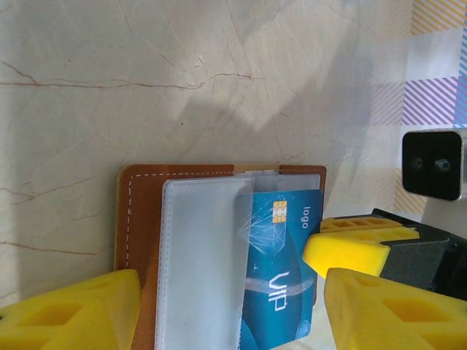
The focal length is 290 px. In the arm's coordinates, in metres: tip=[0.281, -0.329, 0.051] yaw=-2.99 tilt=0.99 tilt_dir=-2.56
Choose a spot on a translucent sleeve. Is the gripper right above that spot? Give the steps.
Translucent sleeve: at (201, 263)
Spot straight below the gripper: (183, 268)
Error right in the image ≈ 0.009 m
Error up in the image ≈ -0.001 m
Image right, in the arm's axes = (cos(yaw), sin(yaw)) = (cos(-2.99), sin(-2.99)) = (-0.989, -0.151)
Image up, in the arm's axes = (-sin(yaw), cos(yaw)) = (0.151, -0.989)
Move = error right · image right + error up · image up = 0.009 · (-0.989, -0.151) + (-0.001) · (0.151, -0.989) = (-0.009, 0.000) m
New position = tip + move = (0.281, -0.329) + (-0.009, 0.000) = (0.272, -0.329) m
Distance to move = √((-0.009)² + 0.000²) = 0.009 m
Lined up (within 0.02 m)? 0.009 < 0.02, so yes
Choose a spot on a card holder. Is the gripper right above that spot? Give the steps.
Card holder: at (142, 219)
Spot straight below the gripper: (183, 268)
Error right in the image ≈ -0.015 m
Error up in the image ≈ 0.021 m
Image right, in the arm's axes = (cos(yaw), sin(yaw)) = (cos(-2.99), sin(-2.99)) = (-0.989, -0.151)
Image up, in the arm's axes = (-sin(yaw), cos(yaw)) = (0.151, -0.989)
Move = error right · image right + error up · image up = -0.015 · (-0.989, -0.151) + 0.021 · (0.151, -0.989) = (0.018, -0.019) m
New position = tip + move = (0.281, -0.329) + (0.018, -0.019) = (0.299, -0.348) m
Distance to move = √(0.018² + (-0.019)²) = 0.026 m
Lined up (within 0.02 m)? 0.026 ≥ 0.02, so no
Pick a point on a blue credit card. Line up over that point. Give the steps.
Blue credit card: at (281, 277)
Spot straight below the gripper: (183, 268)
Error right in the image ≈ 0.058 m
Error up in the image ≈ -0.023 m
Image right, in the arm's axes = (cos(yaw), sin(yaw)) = (cos(-2.99), sin(-2.99)) = (-0.989, -0.151)
Image up, in the arm's axes = (-sin(yaw), cos(yaw)) = (0.151, -0.989)
Move = error right · image right + error up · image up = 0.058 · (-0.989, -0.151) + (-0.023) · (0.151, -0.989) = (-0.061, 0.014) m
New position = tip + move = (0.281, -0.329) + (-0.061, 0.014) = (0.220, -0.315) m
Distance to move = √((-0.061)² + 0.014²) = 0.063 m
Lined up to begin with (within 0.02 m)? 0.063 ≥ 0.02, so no
